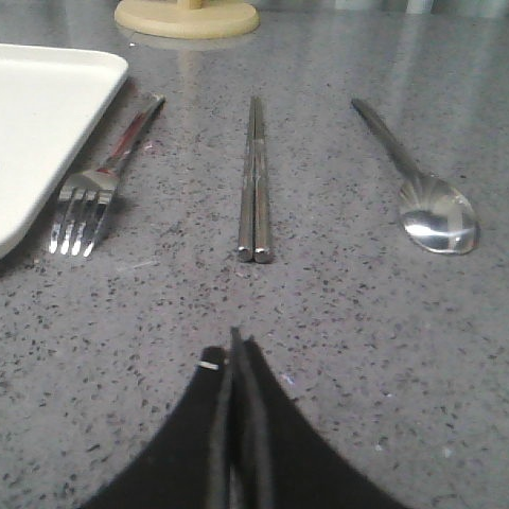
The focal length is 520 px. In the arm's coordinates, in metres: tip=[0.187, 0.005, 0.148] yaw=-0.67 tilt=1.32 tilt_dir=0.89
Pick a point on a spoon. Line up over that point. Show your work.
Spoon: pixel (437, 216)
Spot straight below the gripper: (236, 492)
Offset right in the picture ≈ 0.100 m
Offset up in the picture ≈ 0.139 m
Picture right, in the arm's axes = (cos(yaw), sin(yaw)) = (cos(-0.67), sin(-0.67)) = (0.784, -0.621)
Picture up, in the arm's axes = (-sin(yaw), cos(yaw)) = (0.621, 0.784)
Move = offset right × picture right + offset up × picture up = 0.100 × (0.784, -0.621) + 0.139 × (0.621, 0.784) = (0.165, 0.047) m
Goal = tip + move = (0.187, 0.005) + (0.165, 0.047) = (0.352, 0.052) m
Length of the move = √(0.165² + 0.047²) = 0.172 m
Already lined up (within 0.02 m)? 0.172 ≥ 0.02, so no
